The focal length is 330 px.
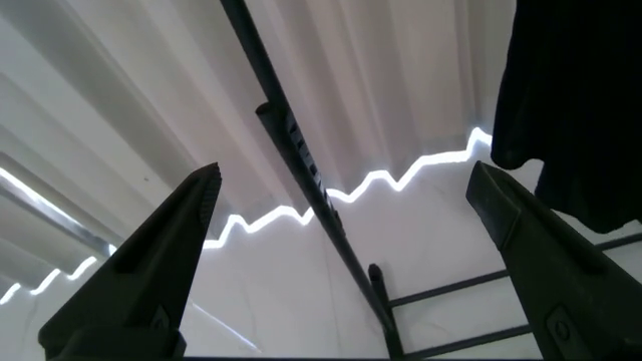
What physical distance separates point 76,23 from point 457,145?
1169 mm

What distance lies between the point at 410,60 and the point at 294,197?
603mm

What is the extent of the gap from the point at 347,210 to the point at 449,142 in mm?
436

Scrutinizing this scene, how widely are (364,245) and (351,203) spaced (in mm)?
175

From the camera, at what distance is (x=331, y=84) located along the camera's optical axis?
935 mm

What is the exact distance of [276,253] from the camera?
1124mm

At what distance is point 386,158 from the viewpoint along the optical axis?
116.6cm

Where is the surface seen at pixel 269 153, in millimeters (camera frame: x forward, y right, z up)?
(1107, -160, 105)

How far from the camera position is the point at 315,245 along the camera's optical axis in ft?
3.606

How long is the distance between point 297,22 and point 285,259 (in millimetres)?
717

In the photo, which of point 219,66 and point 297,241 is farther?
point 297,241

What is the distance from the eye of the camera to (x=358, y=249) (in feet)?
3.433

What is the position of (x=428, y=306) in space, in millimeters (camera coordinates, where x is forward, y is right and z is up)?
(870, 299, -324)

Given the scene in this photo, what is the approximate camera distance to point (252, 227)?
1232 millimetres

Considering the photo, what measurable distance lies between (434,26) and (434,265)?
64.8cm

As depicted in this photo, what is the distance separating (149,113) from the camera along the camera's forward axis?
95.7 cm

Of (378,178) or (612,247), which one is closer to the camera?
(612,247)

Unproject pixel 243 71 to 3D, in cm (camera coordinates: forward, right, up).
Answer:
(89.3, -20.1, 31.1)

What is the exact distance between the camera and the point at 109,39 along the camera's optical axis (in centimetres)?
79.8

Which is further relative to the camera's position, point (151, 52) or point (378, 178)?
point (378, 178)

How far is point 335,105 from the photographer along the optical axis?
983 mm
